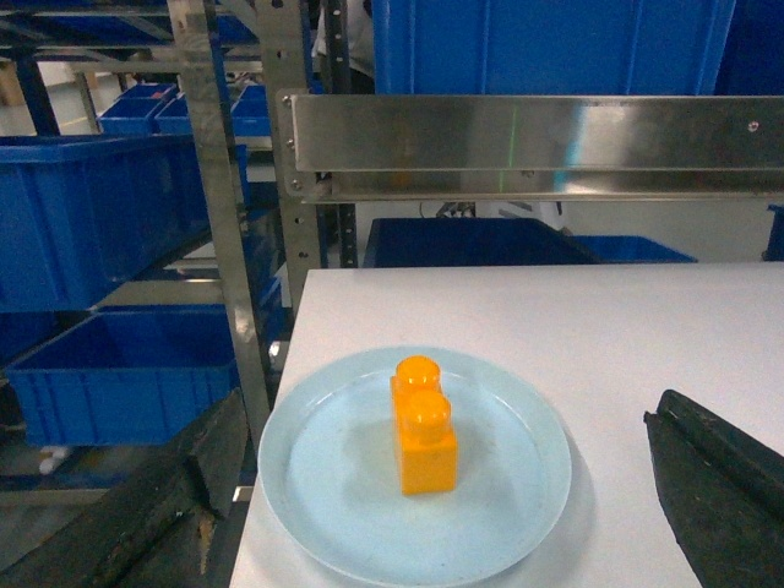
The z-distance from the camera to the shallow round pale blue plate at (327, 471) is 290 mm.
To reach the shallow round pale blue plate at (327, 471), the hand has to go left.
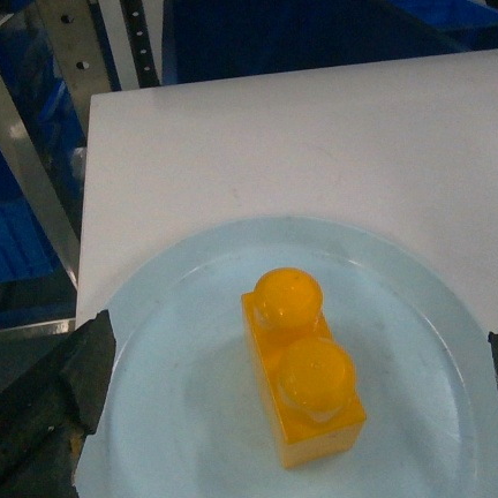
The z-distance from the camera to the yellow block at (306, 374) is 151 mm.
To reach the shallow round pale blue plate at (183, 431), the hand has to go left.
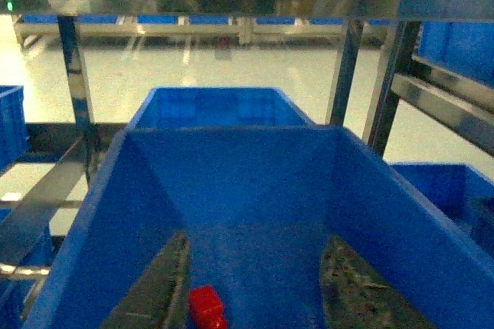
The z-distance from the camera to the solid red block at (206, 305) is 458 mm.
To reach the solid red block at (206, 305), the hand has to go left.
